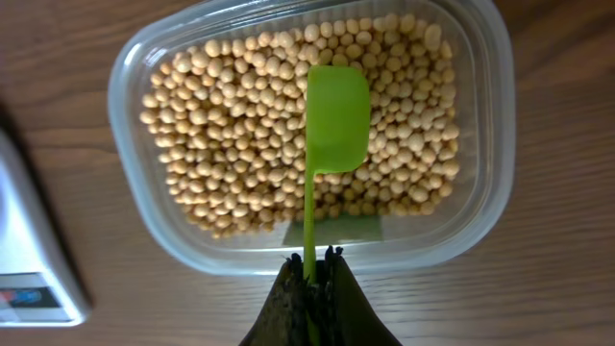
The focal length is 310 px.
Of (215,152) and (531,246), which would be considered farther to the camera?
(531,246)

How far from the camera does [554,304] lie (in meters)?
0.197

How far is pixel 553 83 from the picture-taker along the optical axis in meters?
0.162

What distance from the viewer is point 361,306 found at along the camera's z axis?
0.064m

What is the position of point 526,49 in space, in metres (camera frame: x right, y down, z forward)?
(0.115, -0.063, 0.160)

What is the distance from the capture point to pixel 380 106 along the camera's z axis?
14.3 cm

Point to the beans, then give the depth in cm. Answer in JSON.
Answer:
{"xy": [221, 144], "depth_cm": 15.1}

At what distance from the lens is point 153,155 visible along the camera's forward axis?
147 mm

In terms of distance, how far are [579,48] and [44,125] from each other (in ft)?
1.130

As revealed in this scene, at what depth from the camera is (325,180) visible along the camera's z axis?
161mm

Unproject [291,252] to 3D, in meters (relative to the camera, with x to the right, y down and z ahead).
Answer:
(-0.006, 0.038, 0.148)

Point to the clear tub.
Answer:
(485, 183)

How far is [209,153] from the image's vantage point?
0.151 metres

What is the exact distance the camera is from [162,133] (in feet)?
0.479

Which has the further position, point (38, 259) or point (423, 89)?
point (38, 259)

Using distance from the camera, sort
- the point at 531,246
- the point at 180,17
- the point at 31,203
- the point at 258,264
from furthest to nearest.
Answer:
the point at 31,203
the point at 531,246
the point at 258,264
the point at 180,17

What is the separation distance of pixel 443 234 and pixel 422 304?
0.115 metres

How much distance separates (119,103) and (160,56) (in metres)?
0.027

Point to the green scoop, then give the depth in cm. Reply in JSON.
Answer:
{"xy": [335, 114], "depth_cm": 11.4}

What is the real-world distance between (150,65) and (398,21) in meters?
0.104
